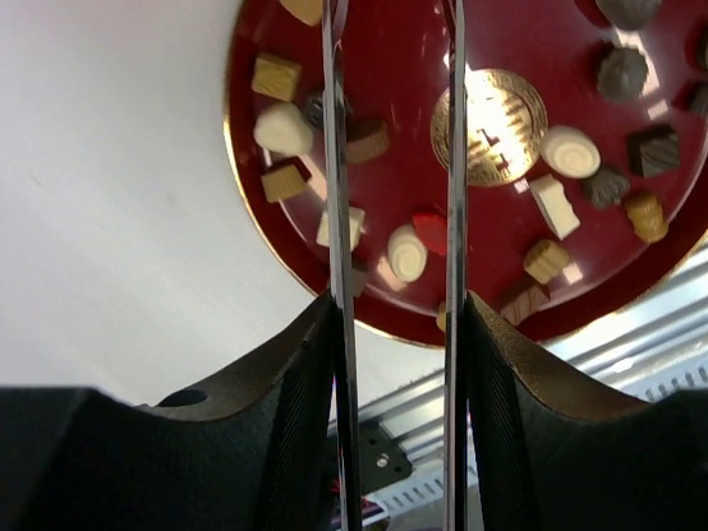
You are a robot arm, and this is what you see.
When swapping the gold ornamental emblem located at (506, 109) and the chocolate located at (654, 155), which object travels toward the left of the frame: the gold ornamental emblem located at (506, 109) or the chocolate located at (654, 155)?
The chocolate
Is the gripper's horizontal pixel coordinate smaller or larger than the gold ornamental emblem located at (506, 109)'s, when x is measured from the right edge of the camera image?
Larger
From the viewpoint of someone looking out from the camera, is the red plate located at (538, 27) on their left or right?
Right
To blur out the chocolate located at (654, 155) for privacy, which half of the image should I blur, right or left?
Right
